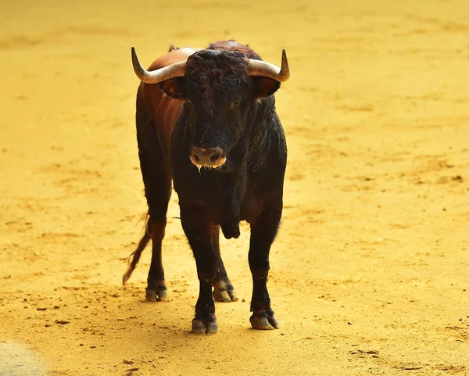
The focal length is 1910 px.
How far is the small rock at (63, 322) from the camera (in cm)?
1272.7
